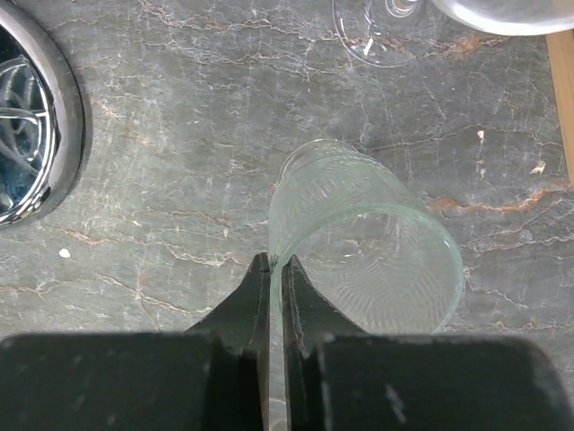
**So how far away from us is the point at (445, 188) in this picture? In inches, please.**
10.2 in

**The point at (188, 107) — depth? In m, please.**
0.239 m

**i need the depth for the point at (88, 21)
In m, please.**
0.223 m

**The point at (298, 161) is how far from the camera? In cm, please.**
24.6 cm

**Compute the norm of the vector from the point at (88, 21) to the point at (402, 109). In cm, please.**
19.5 cm

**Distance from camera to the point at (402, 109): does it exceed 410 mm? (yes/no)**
no

